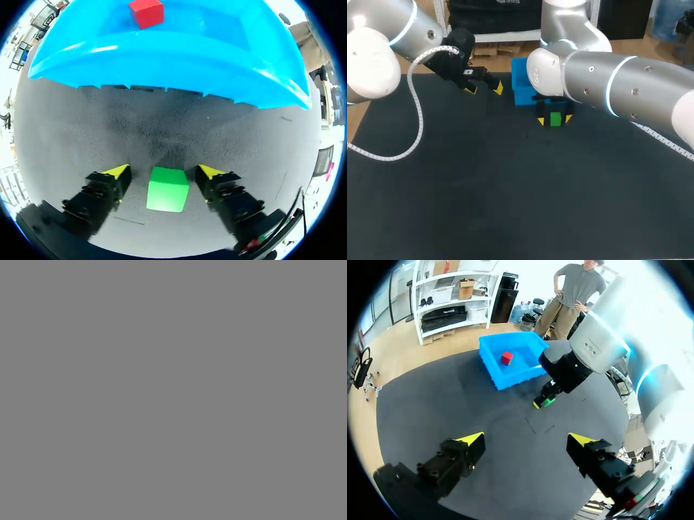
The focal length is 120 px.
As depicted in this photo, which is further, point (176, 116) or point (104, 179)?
point (176, 116)

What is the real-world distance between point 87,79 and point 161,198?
0.369 feet

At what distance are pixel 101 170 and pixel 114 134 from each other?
45 millimetres

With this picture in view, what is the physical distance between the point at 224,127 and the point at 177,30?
4.59 inches

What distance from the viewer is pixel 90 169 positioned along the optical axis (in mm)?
104

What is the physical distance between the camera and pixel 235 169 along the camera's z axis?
3.98 inches

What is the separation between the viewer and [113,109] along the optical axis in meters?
0.102

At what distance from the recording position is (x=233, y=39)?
9.4cm

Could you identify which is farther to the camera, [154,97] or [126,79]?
[154,97]

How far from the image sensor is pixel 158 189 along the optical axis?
0.073 metres

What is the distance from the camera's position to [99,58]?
4.0 centimetres

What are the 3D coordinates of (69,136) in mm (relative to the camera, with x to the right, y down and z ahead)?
(-122, 13, 105)

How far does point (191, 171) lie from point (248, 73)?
0.304ft

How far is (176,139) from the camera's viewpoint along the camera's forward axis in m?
0.101

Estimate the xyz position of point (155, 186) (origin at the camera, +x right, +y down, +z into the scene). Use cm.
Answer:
(-0.8, 4.2, 7.3)

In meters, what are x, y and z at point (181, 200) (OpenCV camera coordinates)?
(0.011, 0.056, 0.073)

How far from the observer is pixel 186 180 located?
0.081 metres

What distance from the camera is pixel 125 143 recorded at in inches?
4.05

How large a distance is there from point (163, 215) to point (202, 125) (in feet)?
0.364

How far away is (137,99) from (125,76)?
31mm
